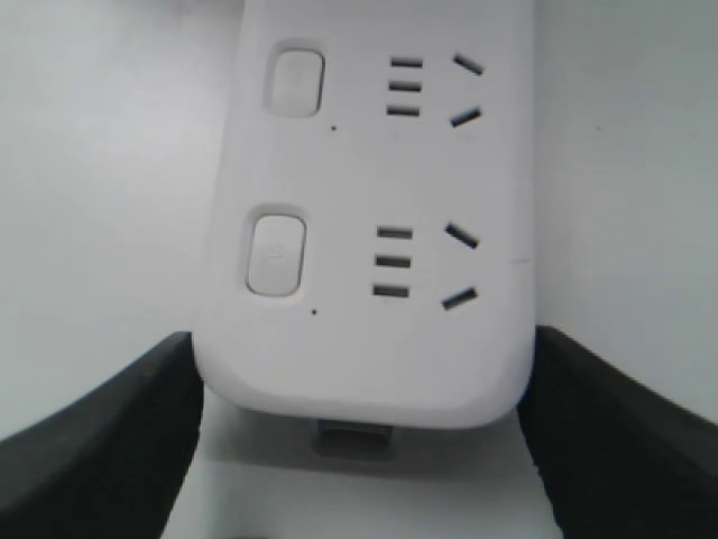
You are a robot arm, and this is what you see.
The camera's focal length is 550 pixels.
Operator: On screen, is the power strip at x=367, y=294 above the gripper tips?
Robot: yes
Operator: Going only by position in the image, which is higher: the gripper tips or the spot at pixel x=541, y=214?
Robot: the spot at pixel x=541, y=214
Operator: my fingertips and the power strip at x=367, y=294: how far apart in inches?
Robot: 1.1 inches
